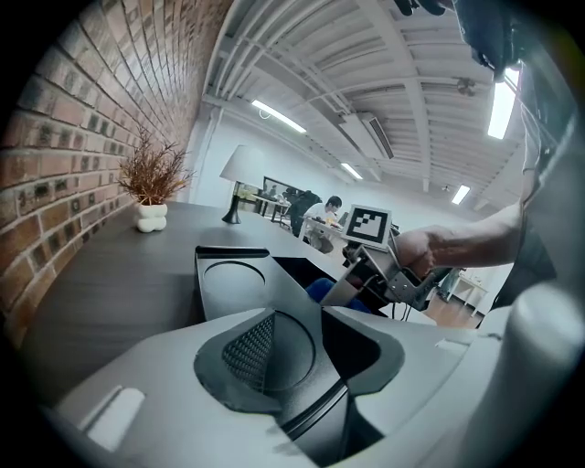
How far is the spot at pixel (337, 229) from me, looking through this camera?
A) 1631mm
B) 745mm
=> A) 1631mm
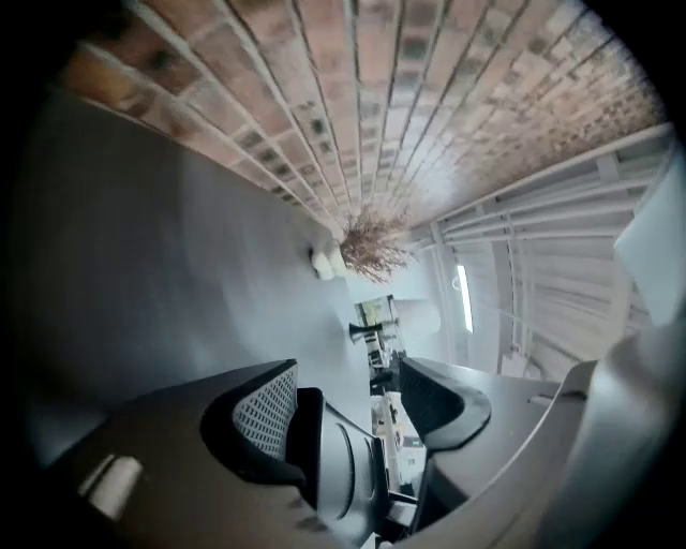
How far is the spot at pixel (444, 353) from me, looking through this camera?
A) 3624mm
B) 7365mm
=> A) 3624mm
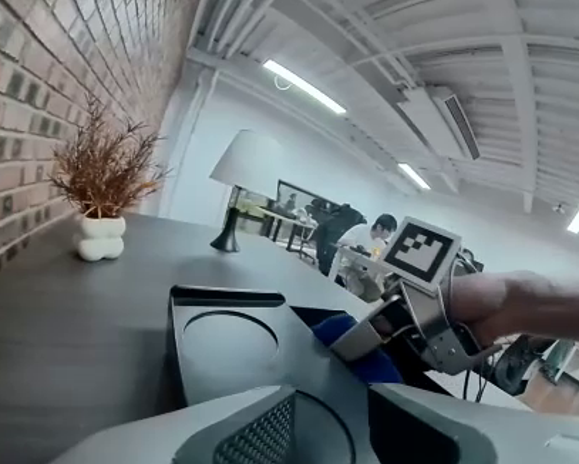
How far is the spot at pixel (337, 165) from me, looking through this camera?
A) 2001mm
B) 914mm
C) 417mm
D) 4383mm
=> D) 4383mm
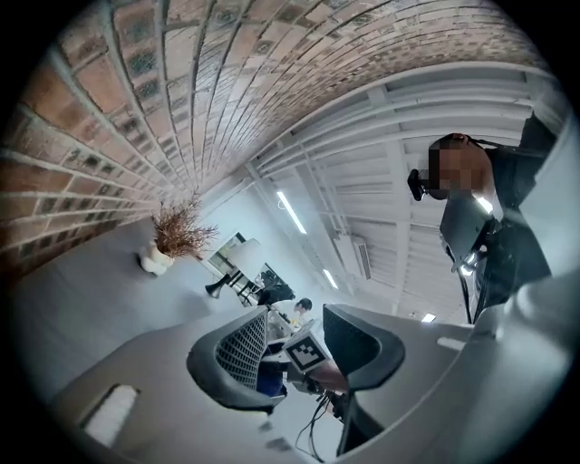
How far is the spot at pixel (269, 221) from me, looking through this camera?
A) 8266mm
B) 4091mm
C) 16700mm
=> B) 4091mm
